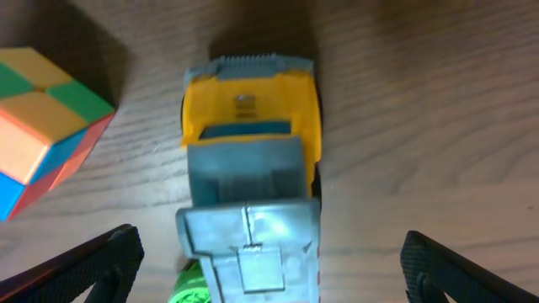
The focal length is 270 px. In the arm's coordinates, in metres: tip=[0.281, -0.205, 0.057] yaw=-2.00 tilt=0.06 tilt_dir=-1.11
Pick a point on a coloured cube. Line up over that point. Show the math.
Coloured cube: at (55, 114)
Going straight down, the gripper lands at: (266, 250)
Error right in the picture ≈ -0.089 m
Error up in the picture ≈ 0.040 m
Picture right, in the arm's axes = (cos(yaw), sin(yaw)) = (cos(-2.00), sin(-2.00)) = (-0.416, -0.909)
Picture up, in the arm's axes = (-sin(yaw), cos(yaw)) = (0.909, -0.416)
Move = error right · picture right + error up · picture up = -0.089 · (-0.416, -0.909) + 0.040 · (0.909, -0.416) = (0.073, 0.064) m
Goal = tip + move = (0.281, -0.205) + (0.073, 0.064) = (0.354, -0.141) m
Length of the move = √(0.073² + 0.064²) = 0.097 m
Already lined up (within 0.02 m)? 0.097 ≥ 0.02, so no
